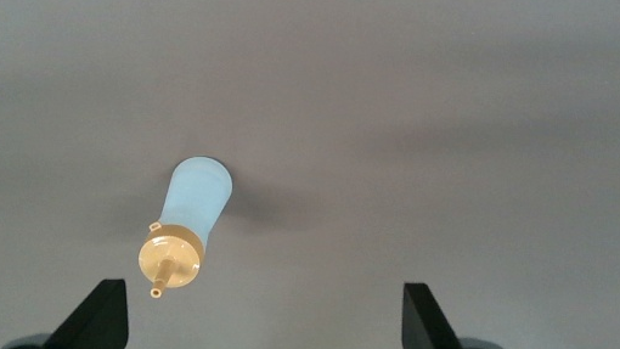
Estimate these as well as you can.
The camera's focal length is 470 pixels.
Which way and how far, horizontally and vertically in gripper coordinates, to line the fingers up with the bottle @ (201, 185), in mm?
left by 89 millimeters and down by 45 millimeters
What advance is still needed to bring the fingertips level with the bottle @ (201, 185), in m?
0.323 meters
